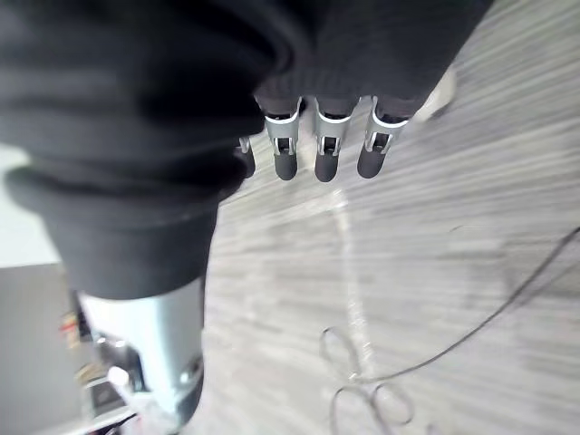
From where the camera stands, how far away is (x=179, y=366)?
150 mm

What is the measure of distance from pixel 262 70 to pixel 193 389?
178 mm

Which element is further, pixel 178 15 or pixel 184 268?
pixel 184 268

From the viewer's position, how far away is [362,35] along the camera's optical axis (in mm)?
63

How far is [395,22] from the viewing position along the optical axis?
2.38 inches

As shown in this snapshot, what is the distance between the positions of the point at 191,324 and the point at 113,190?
7.6 cm

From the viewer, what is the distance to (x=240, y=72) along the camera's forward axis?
61 mm

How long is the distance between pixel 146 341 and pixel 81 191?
2.69 inches

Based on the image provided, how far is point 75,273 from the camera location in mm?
88

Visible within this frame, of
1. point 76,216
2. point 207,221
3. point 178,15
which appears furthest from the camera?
point 207,221

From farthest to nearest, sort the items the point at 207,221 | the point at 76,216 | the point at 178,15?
the point at 207,221 → the point at 76,216 → the point at 178,15

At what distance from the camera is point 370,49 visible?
2.67 inches

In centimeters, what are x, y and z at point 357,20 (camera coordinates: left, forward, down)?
(-1.6, 6.0, -4.5)

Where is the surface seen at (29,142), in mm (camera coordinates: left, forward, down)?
(53, 57, -18)

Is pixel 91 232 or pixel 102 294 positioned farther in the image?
pixel 102 294

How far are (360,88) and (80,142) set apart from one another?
7.4cm

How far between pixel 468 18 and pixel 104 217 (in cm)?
9.8

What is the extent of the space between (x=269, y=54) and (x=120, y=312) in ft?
0.316

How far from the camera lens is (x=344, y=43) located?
6.6 cm

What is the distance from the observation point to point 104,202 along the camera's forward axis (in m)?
0.064

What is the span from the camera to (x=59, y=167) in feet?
0.202

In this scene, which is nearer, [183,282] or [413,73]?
[413,73]

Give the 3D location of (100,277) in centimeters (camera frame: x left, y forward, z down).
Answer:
(5.8, 8.7, 1.6)
